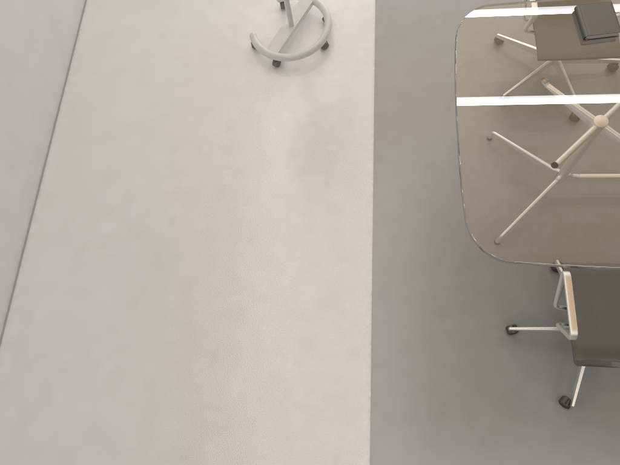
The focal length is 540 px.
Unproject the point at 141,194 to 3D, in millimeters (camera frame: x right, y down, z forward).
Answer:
(-1035, -232, 3295)

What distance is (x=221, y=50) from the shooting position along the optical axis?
11.9 ft

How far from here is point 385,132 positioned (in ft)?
10.7

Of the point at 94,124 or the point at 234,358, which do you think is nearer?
the point at 234,358

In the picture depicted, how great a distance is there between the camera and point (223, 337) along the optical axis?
2.92 m

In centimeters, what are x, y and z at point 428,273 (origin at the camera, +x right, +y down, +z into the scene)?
(64, 22, 292)

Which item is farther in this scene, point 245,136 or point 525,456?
point 245,136

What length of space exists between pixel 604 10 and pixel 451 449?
2194mm

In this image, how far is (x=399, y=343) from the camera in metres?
2.80

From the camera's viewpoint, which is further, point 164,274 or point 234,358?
point 164,274

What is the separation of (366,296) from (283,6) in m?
2.08

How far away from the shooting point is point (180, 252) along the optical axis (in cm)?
313

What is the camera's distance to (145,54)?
145 inches

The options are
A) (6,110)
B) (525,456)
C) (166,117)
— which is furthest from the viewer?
(166,117)

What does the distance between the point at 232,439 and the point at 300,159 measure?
1621mm

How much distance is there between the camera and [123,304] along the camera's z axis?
10.0 feet

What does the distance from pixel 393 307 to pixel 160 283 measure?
4.34ft

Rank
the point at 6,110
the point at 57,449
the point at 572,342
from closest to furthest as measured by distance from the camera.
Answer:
the point at 572,342
the point at 57,449
the point at 6,110

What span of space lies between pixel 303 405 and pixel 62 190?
200 centimetres

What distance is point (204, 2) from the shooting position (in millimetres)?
3785

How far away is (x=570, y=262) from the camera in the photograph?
2.13 m

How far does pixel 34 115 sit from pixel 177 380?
1.89m

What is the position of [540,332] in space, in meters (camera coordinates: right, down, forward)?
(1.18, 0.51, 2.74)
